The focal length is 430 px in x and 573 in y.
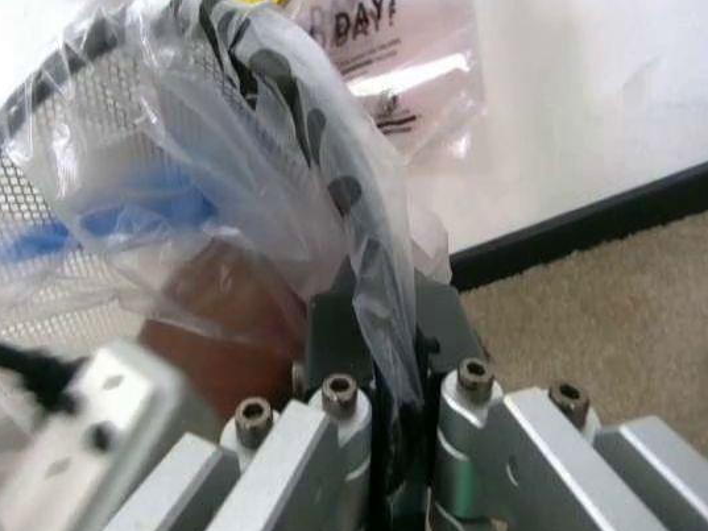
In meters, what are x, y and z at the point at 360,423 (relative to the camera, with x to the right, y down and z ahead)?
(0.001, 0.023, 0.084)

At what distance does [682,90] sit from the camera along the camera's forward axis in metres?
0.441

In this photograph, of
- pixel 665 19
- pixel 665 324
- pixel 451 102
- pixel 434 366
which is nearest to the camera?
pixel 434 366

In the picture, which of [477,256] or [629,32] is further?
[477,256]

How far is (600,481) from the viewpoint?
6.5cm

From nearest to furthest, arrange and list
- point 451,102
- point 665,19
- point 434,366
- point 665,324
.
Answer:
point 434,366 < point 451,102 < point 665,19 < point 665,324

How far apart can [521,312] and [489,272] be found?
0.052 m

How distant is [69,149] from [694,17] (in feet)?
1.642

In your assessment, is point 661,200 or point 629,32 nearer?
point 629,32

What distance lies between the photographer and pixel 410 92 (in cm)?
35.1

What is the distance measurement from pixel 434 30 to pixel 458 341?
0.885ft

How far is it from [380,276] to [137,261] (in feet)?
0.413

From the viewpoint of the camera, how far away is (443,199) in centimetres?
48.3

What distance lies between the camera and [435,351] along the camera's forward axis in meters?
0.099

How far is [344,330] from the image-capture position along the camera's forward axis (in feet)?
0.339

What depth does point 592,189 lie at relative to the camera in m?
0.494

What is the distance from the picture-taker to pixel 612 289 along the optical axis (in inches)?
19.51

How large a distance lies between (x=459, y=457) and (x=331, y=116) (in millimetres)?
62

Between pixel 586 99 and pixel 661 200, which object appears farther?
pixel 661 200

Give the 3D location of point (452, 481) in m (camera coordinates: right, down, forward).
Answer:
(0.021, 0.034, 0.090)

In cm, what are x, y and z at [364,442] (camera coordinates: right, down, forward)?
(0.2, 2.7, 8.6)

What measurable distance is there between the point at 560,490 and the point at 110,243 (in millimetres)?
177

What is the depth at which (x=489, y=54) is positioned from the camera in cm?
40.1
